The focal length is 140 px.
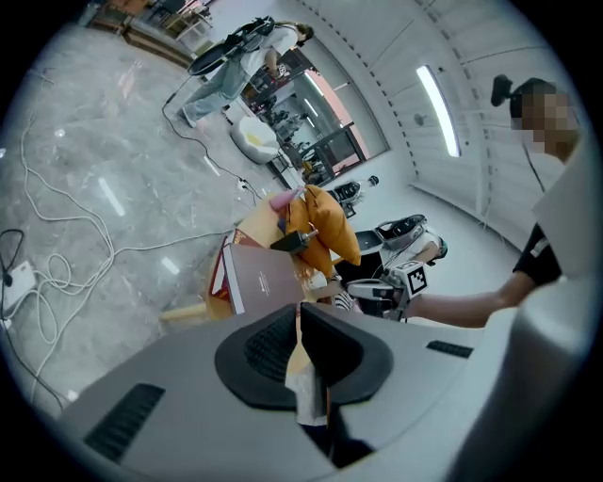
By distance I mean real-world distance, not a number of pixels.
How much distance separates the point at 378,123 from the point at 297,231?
3.545 m

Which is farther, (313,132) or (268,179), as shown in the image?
(313,132)

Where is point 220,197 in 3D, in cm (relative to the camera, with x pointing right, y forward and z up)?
(-65.9, 108.5, 33.1)

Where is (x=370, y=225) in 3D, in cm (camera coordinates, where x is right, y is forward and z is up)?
(146.6, 275.0, 22.9)

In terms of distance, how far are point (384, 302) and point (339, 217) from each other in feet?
1.378

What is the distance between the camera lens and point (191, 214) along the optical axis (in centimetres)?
77.2

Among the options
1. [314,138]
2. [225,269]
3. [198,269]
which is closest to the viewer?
[225,269]

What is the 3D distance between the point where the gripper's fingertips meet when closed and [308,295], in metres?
0.558

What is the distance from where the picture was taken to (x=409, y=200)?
2.583 metres

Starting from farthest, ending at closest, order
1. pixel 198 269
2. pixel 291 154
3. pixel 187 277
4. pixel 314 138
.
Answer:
pixel 314 138, pixel 291 154, pixel 198 269, pixel 187 277

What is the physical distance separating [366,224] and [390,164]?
5.030ft

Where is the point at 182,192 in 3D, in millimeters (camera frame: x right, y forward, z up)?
(-774, 762, 291)

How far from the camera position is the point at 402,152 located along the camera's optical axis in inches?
98.46

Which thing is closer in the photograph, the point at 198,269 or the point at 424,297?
the point at 424,297

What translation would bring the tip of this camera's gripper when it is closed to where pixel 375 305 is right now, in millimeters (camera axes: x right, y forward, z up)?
(171, 183, -110)

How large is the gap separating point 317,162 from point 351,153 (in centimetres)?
86.3

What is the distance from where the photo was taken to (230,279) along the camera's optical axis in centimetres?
24.2

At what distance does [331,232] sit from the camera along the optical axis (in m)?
0.629

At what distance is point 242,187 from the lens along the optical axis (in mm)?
1447

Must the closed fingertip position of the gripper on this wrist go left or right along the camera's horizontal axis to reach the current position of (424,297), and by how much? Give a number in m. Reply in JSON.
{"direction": "right", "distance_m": 0.290}

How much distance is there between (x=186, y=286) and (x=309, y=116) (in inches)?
153.68

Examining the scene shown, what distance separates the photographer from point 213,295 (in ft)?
0.812

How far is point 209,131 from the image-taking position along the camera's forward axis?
134.7cm

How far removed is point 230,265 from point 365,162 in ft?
11.622

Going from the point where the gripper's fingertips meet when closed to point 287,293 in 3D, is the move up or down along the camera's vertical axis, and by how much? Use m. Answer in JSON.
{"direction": "down", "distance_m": 0.096}

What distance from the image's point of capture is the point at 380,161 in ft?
8.858

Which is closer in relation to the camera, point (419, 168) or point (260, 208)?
point (260, 208)
